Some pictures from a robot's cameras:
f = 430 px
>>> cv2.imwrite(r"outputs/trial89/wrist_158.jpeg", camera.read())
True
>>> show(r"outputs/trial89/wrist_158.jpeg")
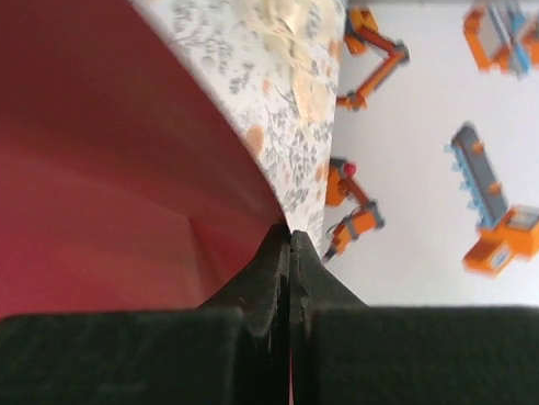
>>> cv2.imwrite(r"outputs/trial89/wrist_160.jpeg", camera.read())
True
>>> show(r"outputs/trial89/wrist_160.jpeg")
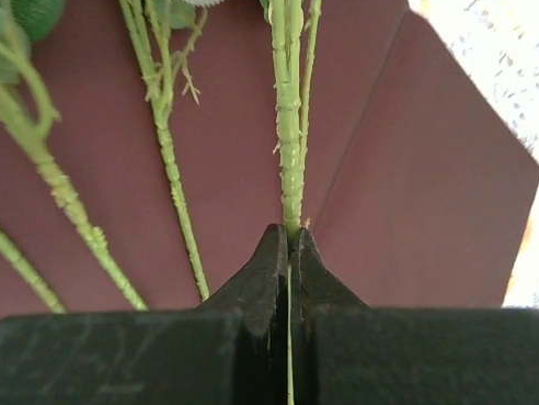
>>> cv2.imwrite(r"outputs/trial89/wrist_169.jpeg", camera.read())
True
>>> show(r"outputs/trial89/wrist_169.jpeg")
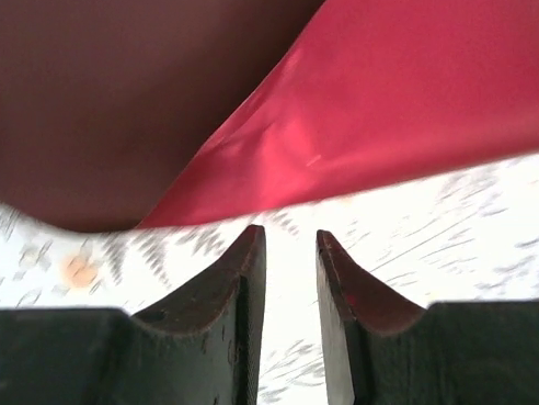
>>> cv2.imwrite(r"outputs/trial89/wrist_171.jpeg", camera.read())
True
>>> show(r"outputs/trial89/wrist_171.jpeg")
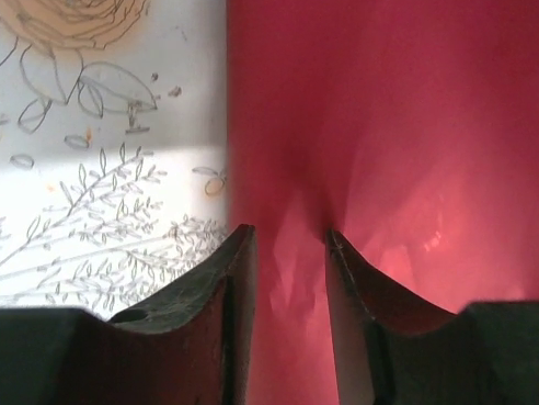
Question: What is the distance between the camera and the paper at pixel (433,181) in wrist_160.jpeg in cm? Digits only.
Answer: 34.3

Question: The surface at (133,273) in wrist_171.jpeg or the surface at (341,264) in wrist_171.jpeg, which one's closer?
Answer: surface at (341,264) in wrist_171.jpeg

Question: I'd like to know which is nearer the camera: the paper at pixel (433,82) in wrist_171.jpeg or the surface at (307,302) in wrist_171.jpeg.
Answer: paper at pixel (433,82) in wrist_171.jpeg

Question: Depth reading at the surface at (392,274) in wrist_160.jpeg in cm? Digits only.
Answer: 33.0

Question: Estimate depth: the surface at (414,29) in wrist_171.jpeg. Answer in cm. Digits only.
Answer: 14.3

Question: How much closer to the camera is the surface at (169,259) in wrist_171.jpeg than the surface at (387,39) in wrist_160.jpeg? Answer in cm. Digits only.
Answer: 11.2

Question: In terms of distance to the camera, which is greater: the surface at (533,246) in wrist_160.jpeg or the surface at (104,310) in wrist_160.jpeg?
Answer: surface at (533,246) in wrist_160.jpeg

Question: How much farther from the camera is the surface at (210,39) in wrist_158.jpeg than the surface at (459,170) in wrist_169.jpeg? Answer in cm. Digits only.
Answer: 11.6

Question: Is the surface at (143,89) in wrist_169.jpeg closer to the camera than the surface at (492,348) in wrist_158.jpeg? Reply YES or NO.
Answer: NO.

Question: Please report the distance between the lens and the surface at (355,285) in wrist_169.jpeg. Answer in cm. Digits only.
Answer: 9.2

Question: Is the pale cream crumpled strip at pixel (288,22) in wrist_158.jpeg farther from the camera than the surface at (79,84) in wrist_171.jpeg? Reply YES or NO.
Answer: YES.

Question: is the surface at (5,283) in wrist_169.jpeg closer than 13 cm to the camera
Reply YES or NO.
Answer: NO.

